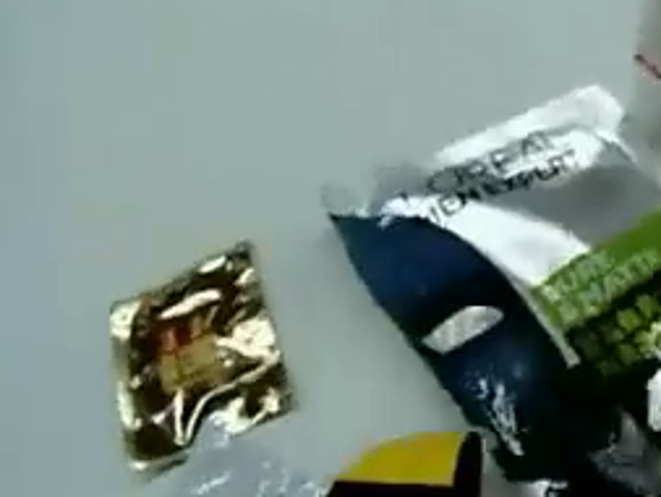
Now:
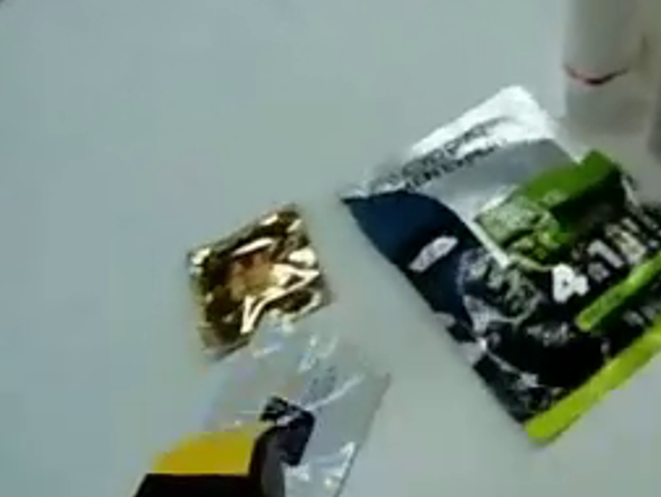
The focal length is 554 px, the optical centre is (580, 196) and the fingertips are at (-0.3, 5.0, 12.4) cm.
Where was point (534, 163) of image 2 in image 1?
[618, 201]
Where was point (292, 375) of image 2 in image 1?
out of view
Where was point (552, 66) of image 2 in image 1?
[620, 50]
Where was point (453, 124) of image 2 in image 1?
[501, 128]
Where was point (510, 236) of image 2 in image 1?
[585, 319]
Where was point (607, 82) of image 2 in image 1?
out of view
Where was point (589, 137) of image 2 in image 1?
out of view
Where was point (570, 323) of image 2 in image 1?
out of view
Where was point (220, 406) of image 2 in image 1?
out of view
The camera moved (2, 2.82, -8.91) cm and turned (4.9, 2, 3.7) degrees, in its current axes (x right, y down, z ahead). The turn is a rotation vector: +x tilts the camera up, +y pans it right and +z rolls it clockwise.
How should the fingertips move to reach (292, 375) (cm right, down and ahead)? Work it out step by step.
Match in image 1: out of view, so can't triangulate
Estimated depth ≈ 18.8 cm
Right of the camera ≈ -11.3 cm
Down from the camera ≈ 7.0 cm
From the fingertips = (right, down, depth) − fingertips = (-11.3, 7.0, 18.8) − (-0.3, 5.0, 12.4) = (-11.0, 2.0, 6.4) cm
If I closed now, would that point be between the fingertips? no
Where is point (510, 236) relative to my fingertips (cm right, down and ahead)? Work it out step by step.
Match in image 1: (585, 319)
Lens distortion: small
Without the rotation = (585, 319) rotated by (-4.9, -2, -3.7) degrees = (575, 370)
Shift in y = 370 − 236 = 134 px
Pixels from centre = 370 − 196 = 174 px
Depth = (focal length × move down − pixels from centre × move ahead) ÷ shift = (554 × 2.82 − 174 × (-8.91)) ÷ 134 = (1562.28 − (-1550.34)) ÷ 134 = 3112.62 ÷ 134 = 23.2 cm
Right of the camera = (x − centre x) × depth ÷ focal length = (510 − 580) × 23.2 ÷ 554 = -2.9 cm
Down from the camera = (y − centre y) × depth ÷ focal length = (236 − 196) × 23.2 ÷ 554 = 1.7 cm
From the fingertips = (right, down, depth) − fingertips = (-2.9, 1.7, 23.2) − (-0.3, 5.0, 12.4) = (-2.6, -3.3, 10.8) cm
If I closed now, would that point be between the fingertips? no
